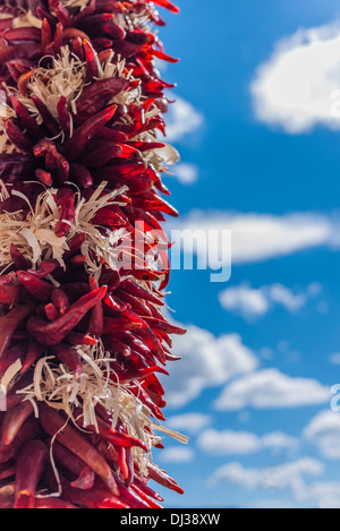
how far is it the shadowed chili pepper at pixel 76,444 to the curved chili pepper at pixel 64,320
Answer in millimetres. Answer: Approx. 88 mm
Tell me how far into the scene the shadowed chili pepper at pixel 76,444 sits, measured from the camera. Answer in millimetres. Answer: Approx. 661 mm
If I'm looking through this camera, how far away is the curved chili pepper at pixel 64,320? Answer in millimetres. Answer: Approx. 673 mm
